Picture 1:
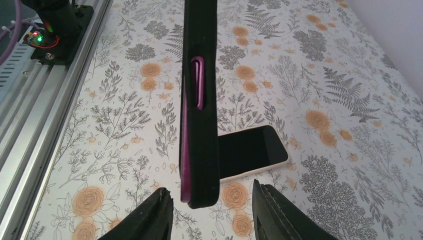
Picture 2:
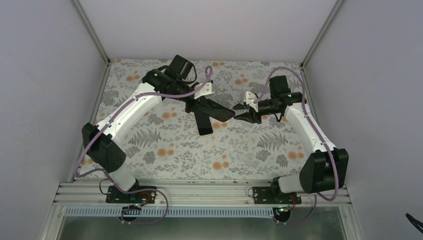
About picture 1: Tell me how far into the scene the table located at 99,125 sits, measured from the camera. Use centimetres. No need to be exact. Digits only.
35
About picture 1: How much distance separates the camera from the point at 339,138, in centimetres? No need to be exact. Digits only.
39
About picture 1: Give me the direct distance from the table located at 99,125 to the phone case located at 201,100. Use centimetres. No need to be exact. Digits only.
33
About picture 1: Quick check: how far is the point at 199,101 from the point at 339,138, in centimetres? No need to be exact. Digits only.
39
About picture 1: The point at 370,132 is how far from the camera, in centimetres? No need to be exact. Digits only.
40
